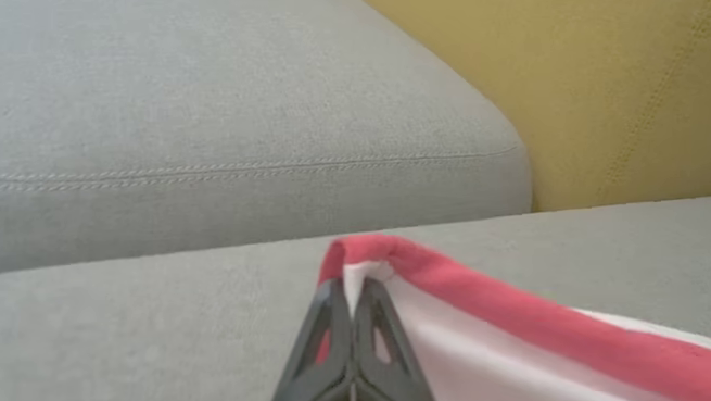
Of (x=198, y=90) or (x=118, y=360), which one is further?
(x=198, y=90)

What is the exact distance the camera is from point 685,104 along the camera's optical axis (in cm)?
51.9

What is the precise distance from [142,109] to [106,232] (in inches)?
4.06

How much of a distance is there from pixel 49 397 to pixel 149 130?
0.842ft

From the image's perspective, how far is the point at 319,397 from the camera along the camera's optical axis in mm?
73

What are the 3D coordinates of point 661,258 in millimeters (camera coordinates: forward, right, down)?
(344, 200, 38)

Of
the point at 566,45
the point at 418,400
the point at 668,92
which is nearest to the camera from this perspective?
the point at 418,400

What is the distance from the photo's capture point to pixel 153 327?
0.726ft

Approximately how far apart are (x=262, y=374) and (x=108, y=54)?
36.7 centimetres

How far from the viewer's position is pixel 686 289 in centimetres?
31.1

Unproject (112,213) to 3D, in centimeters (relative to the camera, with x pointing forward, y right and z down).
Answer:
(37.3, -17.2, 0.9)

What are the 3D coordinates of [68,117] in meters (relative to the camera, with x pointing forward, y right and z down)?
(0.391, -0.211, -0.060)

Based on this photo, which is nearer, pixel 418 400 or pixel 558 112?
pixel 418 400

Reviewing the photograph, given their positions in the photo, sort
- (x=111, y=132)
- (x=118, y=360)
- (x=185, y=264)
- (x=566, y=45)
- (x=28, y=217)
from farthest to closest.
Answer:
(x=566, y=45) → (x=111, y=132) → (x=28, y=217) → (x=185, y=264) → (x=118, y=360)

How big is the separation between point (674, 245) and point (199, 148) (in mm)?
352

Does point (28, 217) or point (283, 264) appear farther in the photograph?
point (28, 217)

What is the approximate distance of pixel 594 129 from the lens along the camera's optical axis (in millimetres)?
568

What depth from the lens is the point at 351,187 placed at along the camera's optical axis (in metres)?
0.46

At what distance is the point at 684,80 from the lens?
507 mm

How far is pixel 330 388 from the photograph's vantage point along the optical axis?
0.07 meters

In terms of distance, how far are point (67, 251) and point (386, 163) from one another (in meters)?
0.26

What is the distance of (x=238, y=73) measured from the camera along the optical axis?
0.48 meters

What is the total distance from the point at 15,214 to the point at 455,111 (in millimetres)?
398
